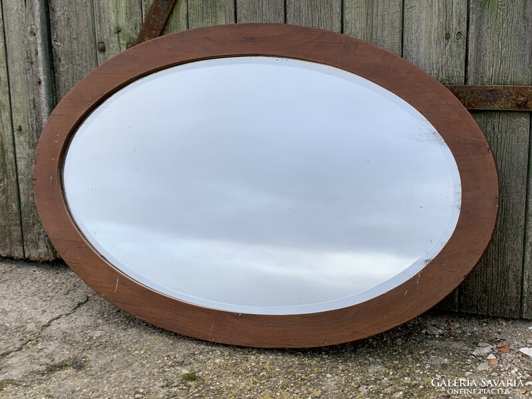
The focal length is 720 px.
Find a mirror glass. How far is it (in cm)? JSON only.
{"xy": [262, 184], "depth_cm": 130.5}
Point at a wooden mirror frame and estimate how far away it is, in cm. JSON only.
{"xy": [304, 50], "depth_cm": 127.6}
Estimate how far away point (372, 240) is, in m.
1.26
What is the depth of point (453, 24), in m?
1.34
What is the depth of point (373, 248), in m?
1.26
